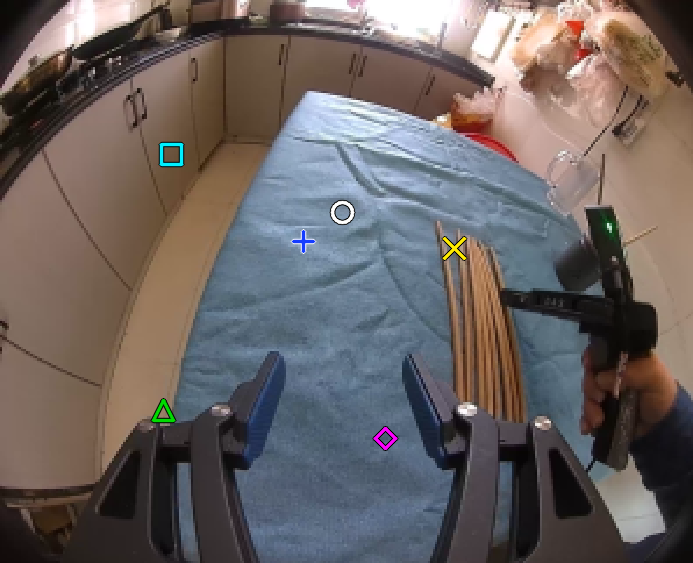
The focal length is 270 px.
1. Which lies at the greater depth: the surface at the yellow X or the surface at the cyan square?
the surface at the cyan square
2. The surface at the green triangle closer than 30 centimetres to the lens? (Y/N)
N
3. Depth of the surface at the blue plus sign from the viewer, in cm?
24.1 centimetres
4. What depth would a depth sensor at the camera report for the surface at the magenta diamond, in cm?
17.2 centimetres
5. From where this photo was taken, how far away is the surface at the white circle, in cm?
27.2 centimetres
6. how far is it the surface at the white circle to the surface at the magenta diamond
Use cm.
21.7 centimetres
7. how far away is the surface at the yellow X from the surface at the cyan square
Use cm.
117.6 centimetres
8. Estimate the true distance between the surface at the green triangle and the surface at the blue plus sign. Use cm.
86.2 centimetres
